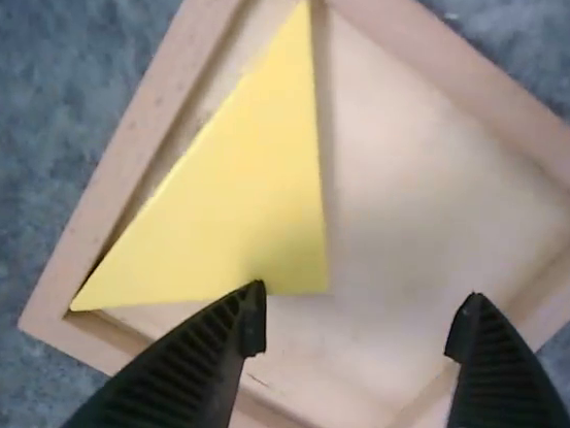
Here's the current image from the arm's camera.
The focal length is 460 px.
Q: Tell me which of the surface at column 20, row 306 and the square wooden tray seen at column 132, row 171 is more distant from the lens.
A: the surface at column 20, row 306
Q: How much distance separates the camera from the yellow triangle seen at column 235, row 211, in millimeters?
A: 114 mm
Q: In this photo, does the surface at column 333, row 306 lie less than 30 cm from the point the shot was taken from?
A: yes
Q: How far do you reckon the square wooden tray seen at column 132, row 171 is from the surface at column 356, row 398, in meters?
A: 0.095 m
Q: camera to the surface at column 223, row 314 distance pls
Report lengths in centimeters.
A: 11.0 cm
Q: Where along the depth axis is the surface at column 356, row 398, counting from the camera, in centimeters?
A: 14.3 cm
